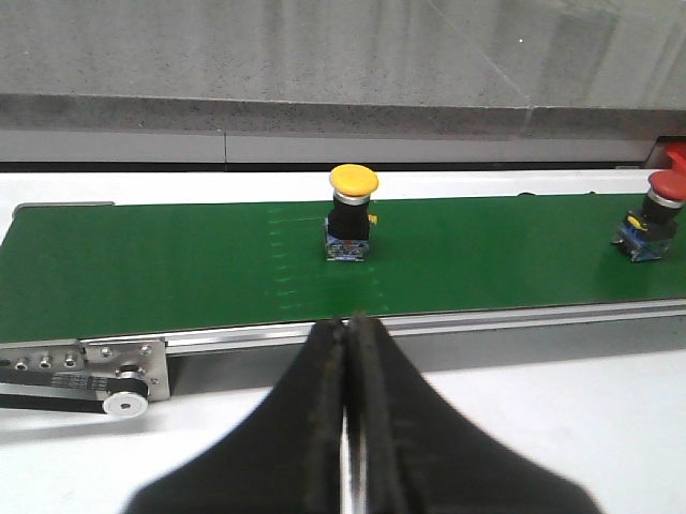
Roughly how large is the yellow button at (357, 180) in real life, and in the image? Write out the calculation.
Physical size ~ 3.6 cm
Endpoints: (330, 180), (377, 180)
Size in pixels = 377 - 330 = 47 px
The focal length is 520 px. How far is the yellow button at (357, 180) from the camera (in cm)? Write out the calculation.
Distance = focal length * physical size / size in pixels = 520 * 3.6 / 47 = 39.8 cm
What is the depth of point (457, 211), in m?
0.50
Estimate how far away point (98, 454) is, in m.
0.36
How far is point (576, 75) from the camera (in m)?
0.76
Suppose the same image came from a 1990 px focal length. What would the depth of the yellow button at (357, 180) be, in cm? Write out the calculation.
Distance = focal length * physical size / size in pixels = 1990 * 3.6 / 47 = 152.4 cm
